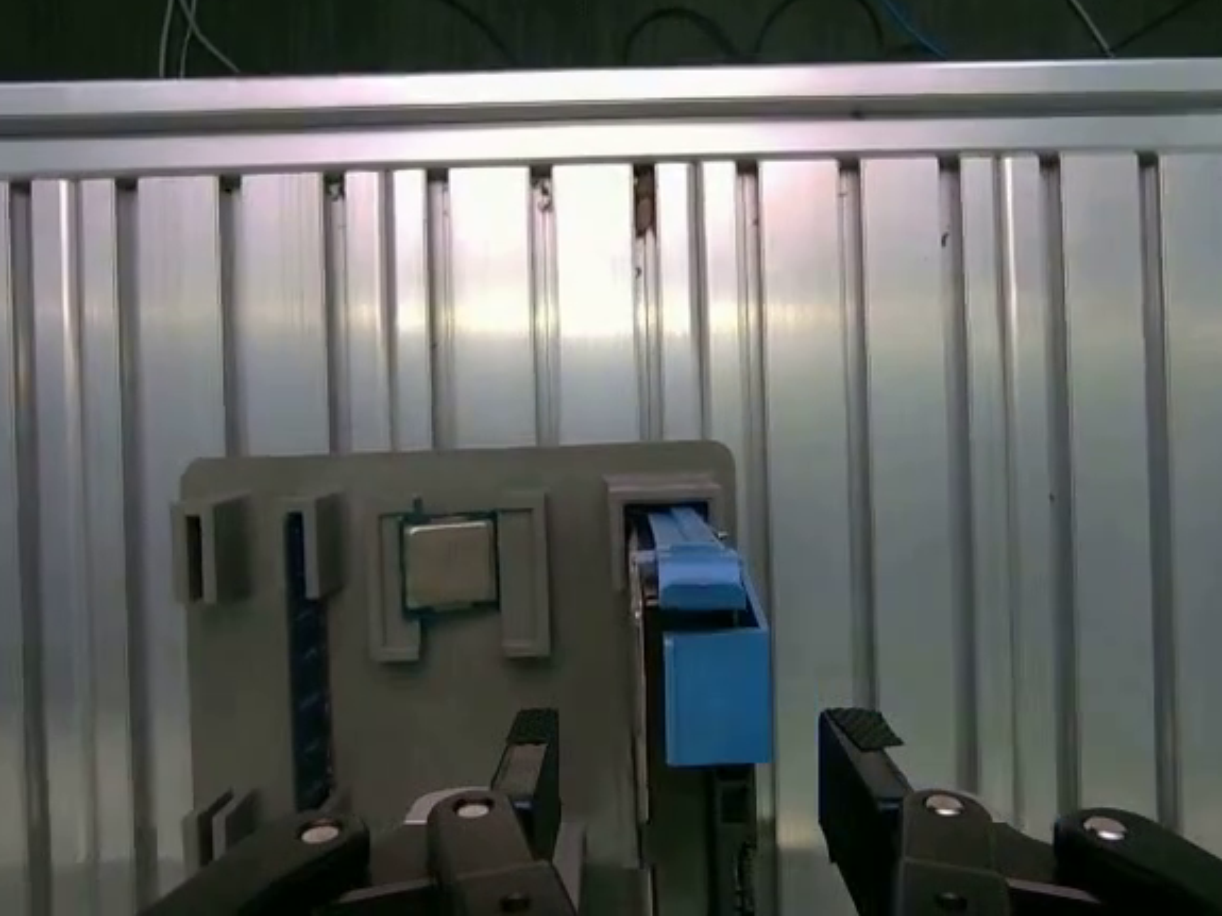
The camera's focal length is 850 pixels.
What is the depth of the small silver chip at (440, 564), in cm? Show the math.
Actual size: about 3.3 cm
Endpoints: (402, 567), (493, 561)
Size in the image = sqrt((493 - 402)^2 + (567 - 561)^2) = 91 px
Distance = focal length * actual size / size in the image = 850 * 3.3 / 91 = 30.8 cm
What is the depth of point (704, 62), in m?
1.172
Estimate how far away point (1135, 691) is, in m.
0.329
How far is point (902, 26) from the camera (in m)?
1.181
